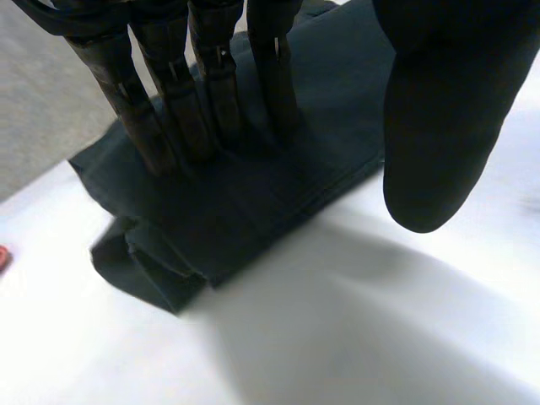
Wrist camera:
Less than 100 mm from the camera: is that where the point at [438, 391] is?
A) Yes B) No
B

Less than 100 mm from the camera: is that where the point at [386, 365] is?
A) Yes B) No
B

Less than 110 mm from the camera: is that where the point at [488, 357] is?
A) No B) Yes
A

Less than 240 mm from the camera: is that where the point at [379, 368] is?
A) No B) Yes
B

